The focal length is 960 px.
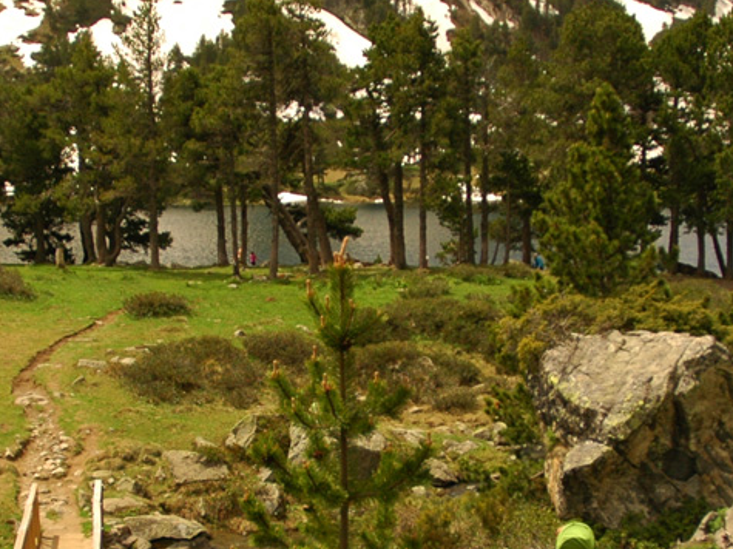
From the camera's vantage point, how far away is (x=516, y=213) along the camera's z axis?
53.1 m

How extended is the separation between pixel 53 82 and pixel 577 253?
40.5 m

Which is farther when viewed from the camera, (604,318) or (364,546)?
(604,318)

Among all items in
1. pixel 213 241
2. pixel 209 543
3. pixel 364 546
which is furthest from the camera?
pixel 213 241

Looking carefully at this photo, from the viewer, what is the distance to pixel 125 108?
158 ft

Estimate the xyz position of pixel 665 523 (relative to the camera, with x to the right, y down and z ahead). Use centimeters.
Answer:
(474, 398, 1499)

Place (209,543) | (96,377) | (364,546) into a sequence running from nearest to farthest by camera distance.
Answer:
(364,546) → (209,543) → (96,377)

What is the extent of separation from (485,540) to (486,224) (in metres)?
39.3

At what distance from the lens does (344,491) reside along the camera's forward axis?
557 centimetres

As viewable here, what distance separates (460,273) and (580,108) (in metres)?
8.95

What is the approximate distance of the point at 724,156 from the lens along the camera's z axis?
45330mm

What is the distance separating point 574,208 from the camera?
2237 centimetres

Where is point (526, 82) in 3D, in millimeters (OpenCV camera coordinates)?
(8173, -9603, 51395)

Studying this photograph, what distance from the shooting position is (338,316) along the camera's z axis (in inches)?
224

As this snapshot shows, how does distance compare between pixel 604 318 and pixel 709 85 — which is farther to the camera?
pixel 709 85

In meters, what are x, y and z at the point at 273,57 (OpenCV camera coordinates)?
(-4.20, -9.46, 44.40)

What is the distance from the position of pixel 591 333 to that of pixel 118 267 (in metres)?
36.8

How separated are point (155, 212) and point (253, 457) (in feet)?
150

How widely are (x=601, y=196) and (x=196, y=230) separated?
61.3 meters

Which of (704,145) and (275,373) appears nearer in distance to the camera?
(275,373)

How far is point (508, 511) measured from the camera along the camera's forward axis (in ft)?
55.7

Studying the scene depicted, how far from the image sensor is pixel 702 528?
1428 centimetres

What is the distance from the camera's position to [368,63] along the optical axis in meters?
48.8
